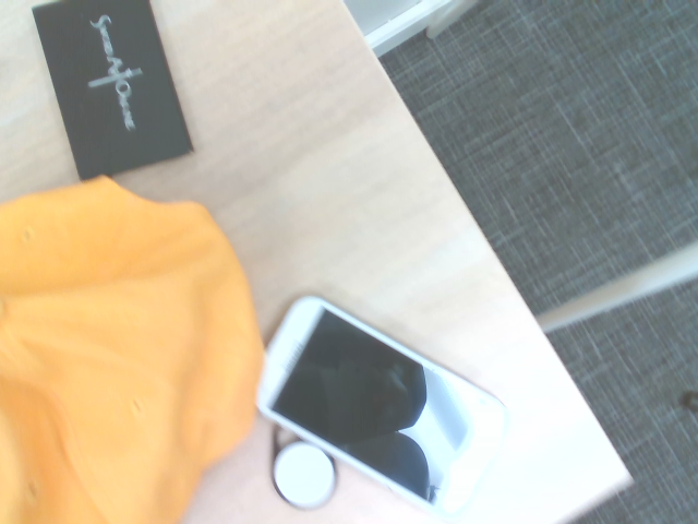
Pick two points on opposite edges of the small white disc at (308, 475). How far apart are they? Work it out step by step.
Physical size ≈ 3.2 cm
Endpoints: (274, 475), (335, 475)
Size in the image = 335 - 274 = 61 px
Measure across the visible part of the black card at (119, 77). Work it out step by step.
Physical size ≈ 6.0 cm
Endpoints: (55, 96), (167, 64)
Size in the image = √((167 - 55)² + (96 - 64)²) = 116 px
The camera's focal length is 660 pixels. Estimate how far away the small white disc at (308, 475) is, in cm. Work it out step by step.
Distance = focal length · physical size / size in the image = 660 · 3.2 / 61 = 34.6 cm
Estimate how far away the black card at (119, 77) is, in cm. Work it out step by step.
Distance = focal length · physical size / size in the image = 660 · 6.0 / 116 = 34.1 cm
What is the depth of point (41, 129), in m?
0.356
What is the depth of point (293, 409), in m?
0.346
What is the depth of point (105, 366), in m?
0.268
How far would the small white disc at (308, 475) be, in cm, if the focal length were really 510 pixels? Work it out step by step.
Distance = focal length · physical size / size in the image = 510 · 3.2 / 61 = 26.8 cm
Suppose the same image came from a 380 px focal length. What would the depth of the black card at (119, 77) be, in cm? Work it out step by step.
Distance = focal length · physical size / size in the image = 380 · 6.0 / 116 = 19.7 cm
